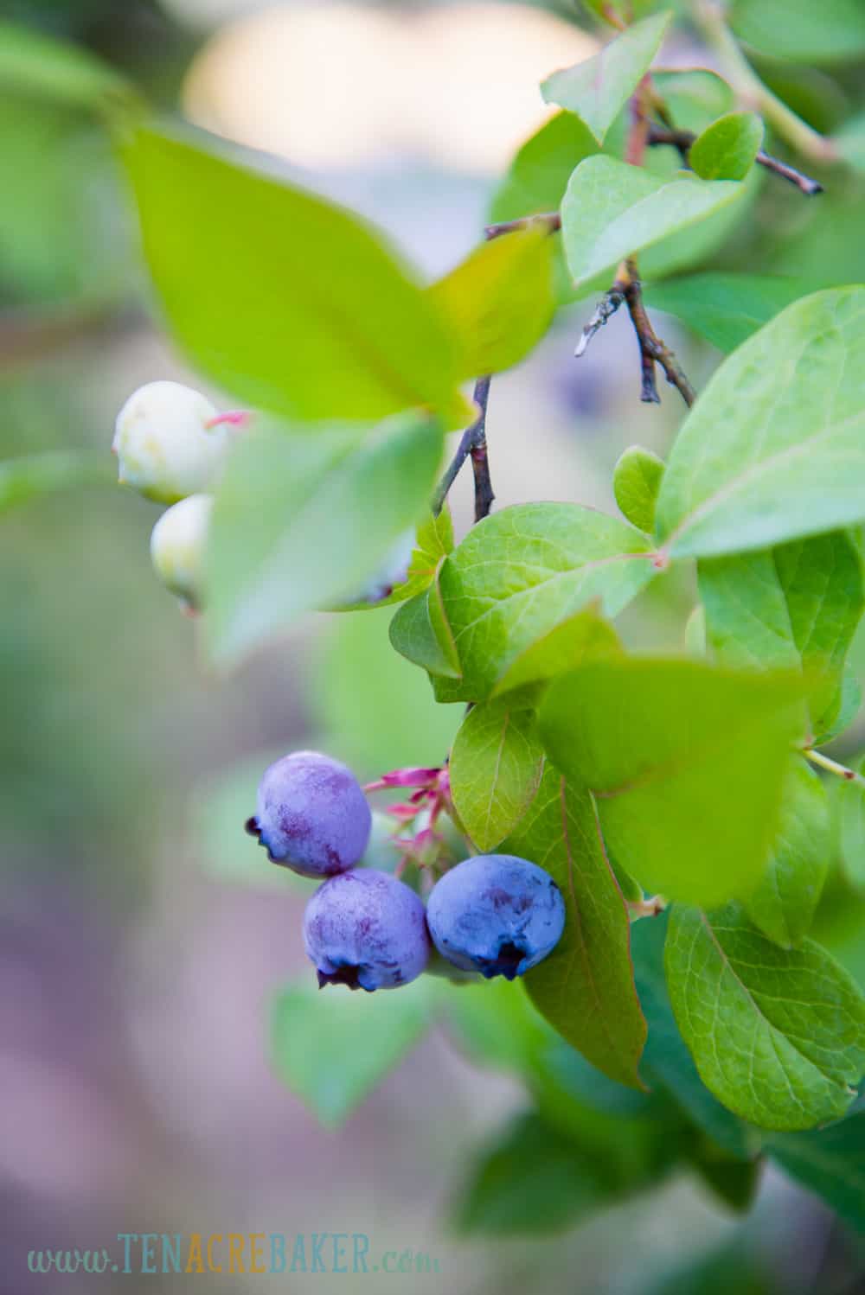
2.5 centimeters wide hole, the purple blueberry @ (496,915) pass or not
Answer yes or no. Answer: yes
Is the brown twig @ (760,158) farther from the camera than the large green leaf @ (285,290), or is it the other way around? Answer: The brown twig, by depth.
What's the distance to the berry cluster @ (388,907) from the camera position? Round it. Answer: The berry cluster @ (388,907) sits about 16 centimeters away.
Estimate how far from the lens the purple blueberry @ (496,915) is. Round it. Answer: 15 centimeters, roughly.
